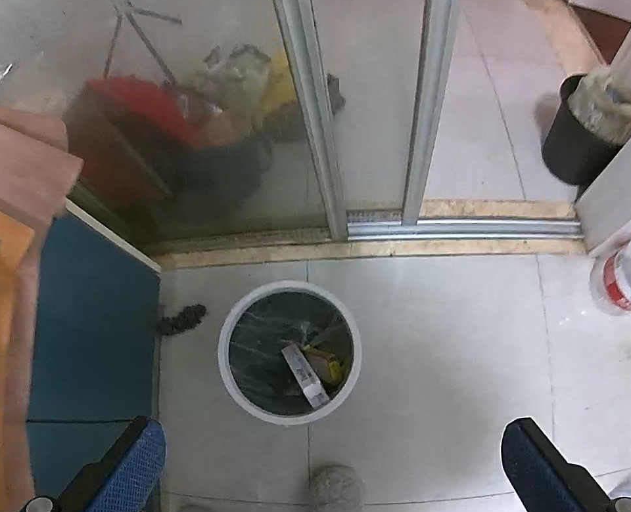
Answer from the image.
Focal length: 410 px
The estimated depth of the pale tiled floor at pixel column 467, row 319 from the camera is 92.6 centimetres.
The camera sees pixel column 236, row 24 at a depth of 43.6 centimetres.
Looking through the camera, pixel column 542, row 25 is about 130.1 centimetres away.
